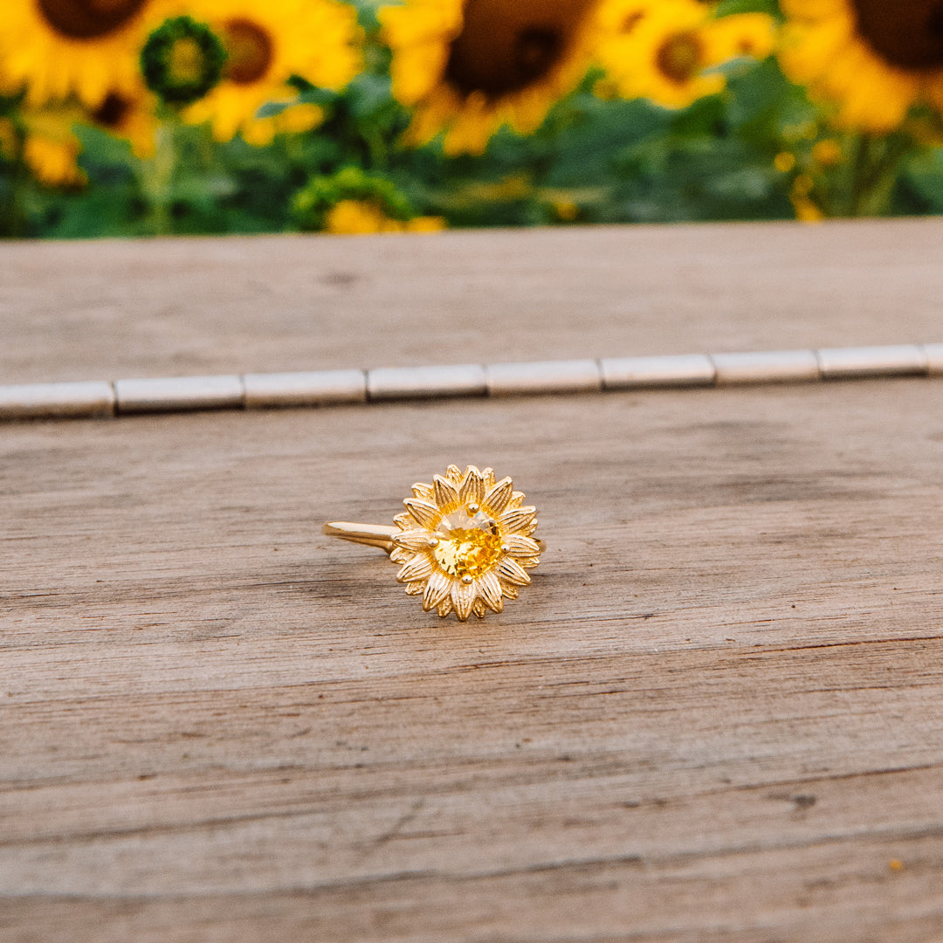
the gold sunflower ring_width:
14 millimeters
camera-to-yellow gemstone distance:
133 millimeters
